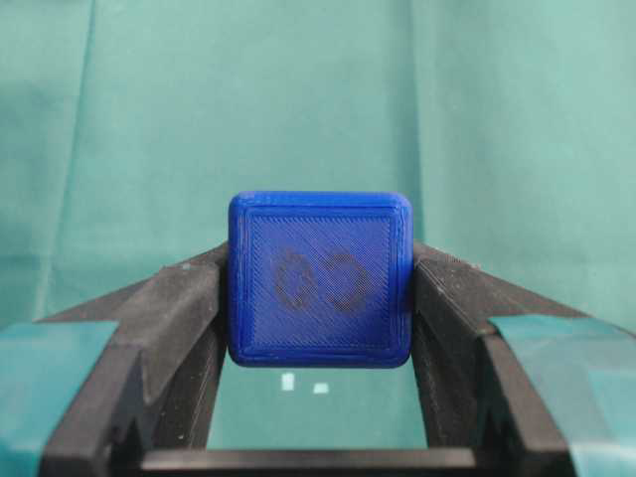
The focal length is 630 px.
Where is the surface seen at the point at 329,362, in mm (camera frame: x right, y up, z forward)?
(5, -29, 144)

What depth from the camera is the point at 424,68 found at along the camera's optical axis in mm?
456

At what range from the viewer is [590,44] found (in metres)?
0.466

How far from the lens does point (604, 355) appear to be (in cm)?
9.1

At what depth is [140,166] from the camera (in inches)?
16.83

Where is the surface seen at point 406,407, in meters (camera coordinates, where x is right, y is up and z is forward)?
(0.060, -0.105, 0.382)

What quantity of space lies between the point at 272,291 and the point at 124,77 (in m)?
0.350

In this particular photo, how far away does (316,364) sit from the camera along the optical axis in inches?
5.67

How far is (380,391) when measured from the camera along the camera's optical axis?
1.263 ft

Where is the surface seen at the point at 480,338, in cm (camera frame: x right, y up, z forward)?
(2.8, -1.7, 10.3)

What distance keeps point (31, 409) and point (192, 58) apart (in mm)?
397

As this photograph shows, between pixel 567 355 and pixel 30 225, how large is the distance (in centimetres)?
38.7

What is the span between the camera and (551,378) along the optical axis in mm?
89

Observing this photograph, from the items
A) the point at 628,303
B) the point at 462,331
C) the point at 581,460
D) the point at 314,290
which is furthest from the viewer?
the point at 628,303

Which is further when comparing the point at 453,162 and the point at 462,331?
the point at 453,162

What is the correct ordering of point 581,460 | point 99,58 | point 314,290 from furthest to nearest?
point 99,58 → point 314,290 → point 581,460

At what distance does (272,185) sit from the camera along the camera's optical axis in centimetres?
42.7

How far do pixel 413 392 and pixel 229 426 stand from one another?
0.113 m

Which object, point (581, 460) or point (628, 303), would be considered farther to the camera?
point (628, 303)

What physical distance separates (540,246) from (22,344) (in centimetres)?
37.8

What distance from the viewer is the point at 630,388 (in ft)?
0.292

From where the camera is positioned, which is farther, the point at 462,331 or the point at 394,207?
the point at 394,207

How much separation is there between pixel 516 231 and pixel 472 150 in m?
0.063
